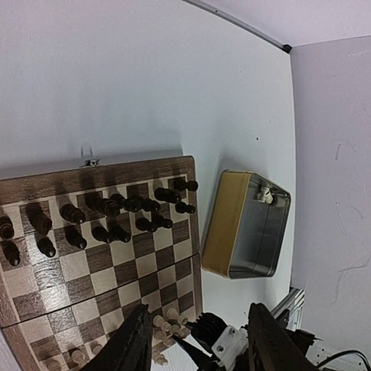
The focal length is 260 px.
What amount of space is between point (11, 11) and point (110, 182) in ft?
0.742

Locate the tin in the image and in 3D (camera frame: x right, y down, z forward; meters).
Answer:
(221, 232), at (0.057, 0.075, 0.417)

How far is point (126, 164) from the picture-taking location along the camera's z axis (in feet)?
0.971

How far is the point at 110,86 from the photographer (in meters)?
0.295

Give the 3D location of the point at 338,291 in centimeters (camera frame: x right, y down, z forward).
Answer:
(45.5, 32.1, 65.4)

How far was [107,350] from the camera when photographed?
63 mm

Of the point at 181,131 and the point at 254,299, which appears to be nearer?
the point at 181,131

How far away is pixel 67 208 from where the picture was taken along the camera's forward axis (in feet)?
0.796

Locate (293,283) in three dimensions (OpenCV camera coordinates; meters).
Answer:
(0.345, 0.319, 0.764)

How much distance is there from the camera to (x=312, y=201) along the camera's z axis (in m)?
0.685

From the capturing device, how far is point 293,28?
515mm

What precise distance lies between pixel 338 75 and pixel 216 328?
654 millimetres

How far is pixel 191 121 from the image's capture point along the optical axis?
1.286ft

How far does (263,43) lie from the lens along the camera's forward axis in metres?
0.524

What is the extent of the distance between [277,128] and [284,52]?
219mm

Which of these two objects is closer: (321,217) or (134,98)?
(134,98)

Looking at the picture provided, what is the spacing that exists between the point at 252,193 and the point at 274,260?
15.1cm
